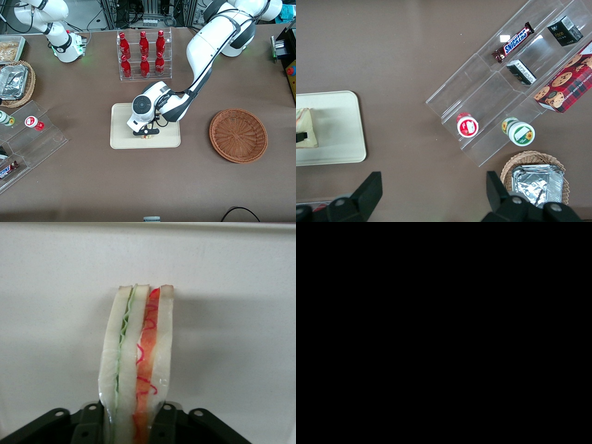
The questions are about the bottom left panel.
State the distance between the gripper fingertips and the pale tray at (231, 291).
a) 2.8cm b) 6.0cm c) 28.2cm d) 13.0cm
d
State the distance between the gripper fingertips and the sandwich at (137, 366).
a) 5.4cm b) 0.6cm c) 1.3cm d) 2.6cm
a
